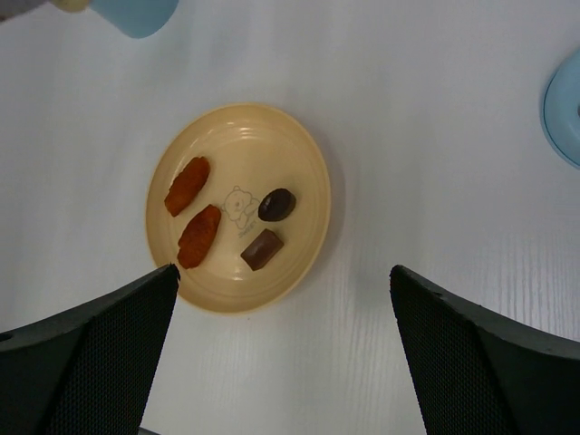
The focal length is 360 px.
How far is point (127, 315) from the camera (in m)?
0.10
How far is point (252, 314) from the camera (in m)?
0.33
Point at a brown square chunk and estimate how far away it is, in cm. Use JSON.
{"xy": [262, 249], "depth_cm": 31.5}
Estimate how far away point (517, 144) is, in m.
0.27
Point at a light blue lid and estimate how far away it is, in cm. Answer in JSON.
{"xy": [564, 110], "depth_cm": 24.5}
